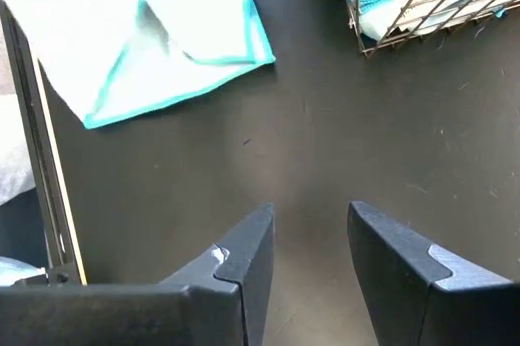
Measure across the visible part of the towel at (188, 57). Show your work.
Real span ≈ 20.5 cm
Endpoints: (38, 57), (273, 57)
Apparent span = 273 - 38 = 235 px
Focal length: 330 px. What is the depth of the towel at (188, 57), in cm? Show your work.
Depth = focal length · real span / apparent span = 330 · 20.5 / 235 = 28.8 cm
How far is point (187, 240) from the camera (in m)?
0.275
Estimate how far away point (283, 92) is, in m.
0.285
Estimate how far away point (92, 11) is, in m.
0.254
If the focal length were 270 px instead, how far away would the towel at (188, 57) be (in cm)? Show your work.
Depth = focal length · real span / apparent span = 270 · 20.5 / 235 = 23.6 cm
